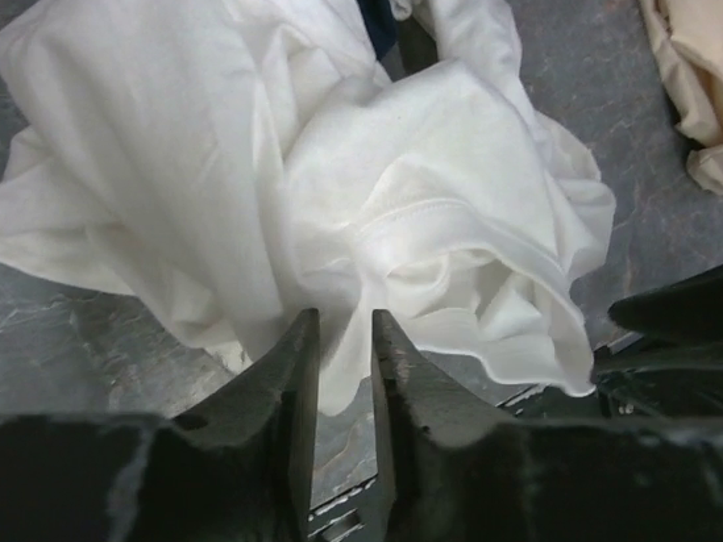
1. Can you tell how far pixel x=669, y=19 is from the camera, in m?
0.466 m.
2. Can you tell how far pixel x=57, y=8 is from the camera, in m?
0.131 m.
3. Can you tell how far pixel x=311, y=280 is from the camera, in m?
0.160 m.
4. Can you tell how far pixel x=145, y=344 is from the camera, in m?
0.215 m.
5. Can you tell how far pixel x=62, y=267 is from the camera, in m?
0.187 m.
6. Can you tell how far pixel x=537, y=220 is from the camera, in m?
0.234 m.
